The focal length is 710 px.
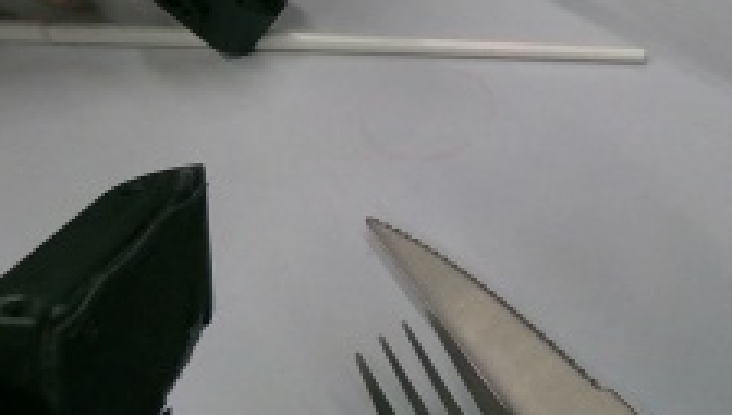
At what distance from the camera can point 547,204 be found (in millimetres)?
178

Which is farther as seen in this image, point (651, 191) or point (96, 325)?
point (651, 191)

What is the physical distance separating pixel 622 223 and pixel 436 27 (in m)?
0.10

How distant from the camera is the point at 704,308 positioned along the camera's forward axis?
15.1cm

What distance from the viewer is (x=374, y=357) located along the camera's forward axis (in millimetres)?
162

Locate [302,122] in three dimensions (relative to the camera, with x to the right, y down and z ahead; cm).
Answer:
(-1.9, -2.6, 21.7)

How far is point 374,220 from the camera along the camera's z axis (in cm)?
18.6

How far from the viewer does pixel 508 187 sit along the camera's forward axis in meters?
0.18

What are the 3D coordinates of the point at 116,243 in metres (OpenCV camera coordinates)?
(-0.025, 0.003, 0.075)

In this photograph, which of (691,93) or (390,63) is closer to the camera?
(691,93)

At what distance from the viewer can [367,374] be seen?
0.16 metres

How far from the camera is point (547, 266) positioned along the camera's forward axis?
0.17 meters

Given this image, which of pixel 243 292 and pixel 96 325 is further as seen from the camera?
pixel 243 292

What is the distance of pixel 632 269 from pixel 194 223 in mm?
110

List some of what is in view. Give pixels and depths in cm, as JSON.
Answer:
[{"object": "serrated knife", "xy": [521, 367], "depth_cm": 15.2}]

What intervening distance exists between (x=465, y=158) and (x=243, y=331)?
0.240 ft

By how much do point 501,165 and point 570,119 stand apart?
0.083 feet

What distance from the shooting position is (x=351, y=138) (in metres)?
0.21
